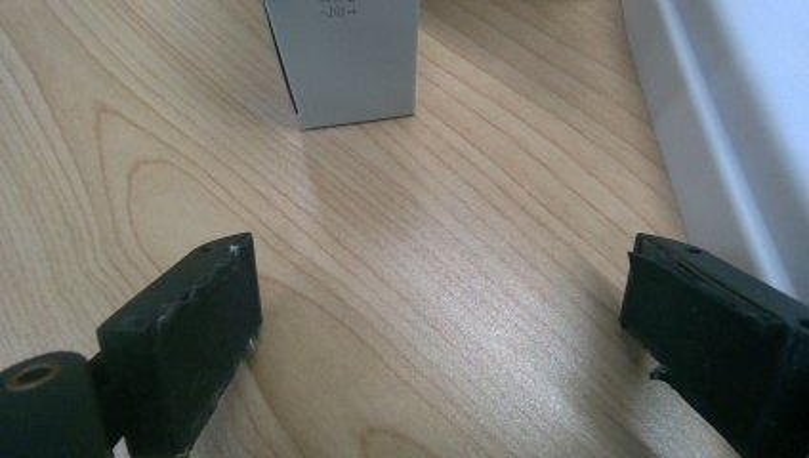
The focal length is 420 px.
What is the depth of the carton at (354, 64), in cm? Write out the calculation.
Actual size ≈ 3.6 cm
Edges: (281, 64), (414, 64)
Apparent size = 414 − 281 = 133 px
Distance = focal length × actual size / apparent size = 420 × 3.6 / 133 = 11.4 cm
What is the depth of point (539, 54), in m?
0.143
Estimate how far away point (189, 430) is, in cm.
6.3
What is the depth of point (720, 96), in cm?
10.7
